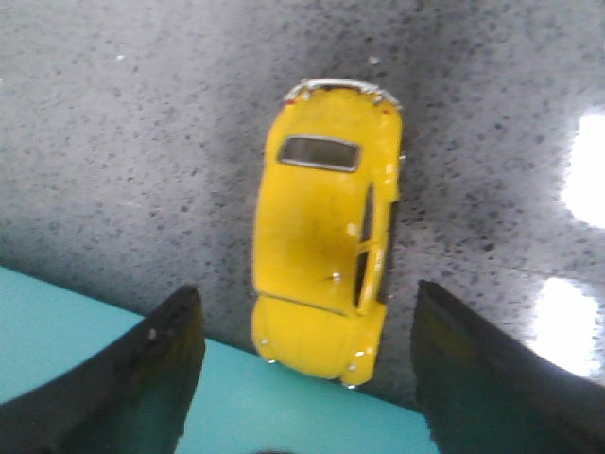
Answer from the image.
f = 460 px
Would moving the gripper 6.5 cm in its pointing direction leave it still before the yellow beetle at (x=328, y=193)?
no

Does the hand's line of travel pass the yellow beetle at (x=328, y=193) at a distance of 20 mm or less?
no

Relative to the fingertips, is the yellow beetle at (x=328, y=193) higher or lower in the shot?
higher

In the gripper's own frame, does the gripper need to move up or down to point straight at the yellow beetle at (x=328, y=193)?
up

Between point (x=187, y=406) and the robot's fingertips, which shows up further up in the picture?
the robot's fingertips

